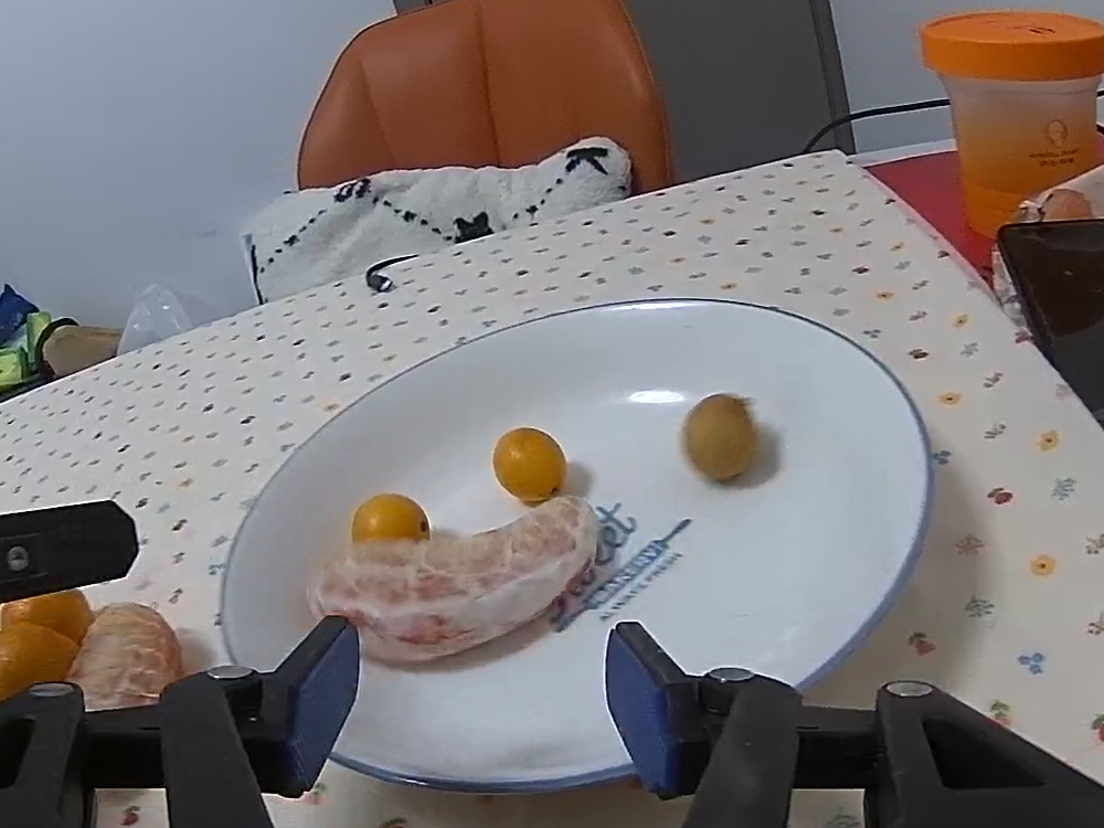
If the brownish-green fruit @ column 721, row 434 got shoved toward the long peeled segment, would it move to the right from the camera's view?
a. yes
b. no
b
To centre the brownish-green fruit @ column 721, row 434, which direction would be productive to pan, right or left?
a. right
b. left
a
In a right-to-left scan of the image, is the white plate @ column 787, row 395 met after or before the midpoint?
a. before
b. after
a
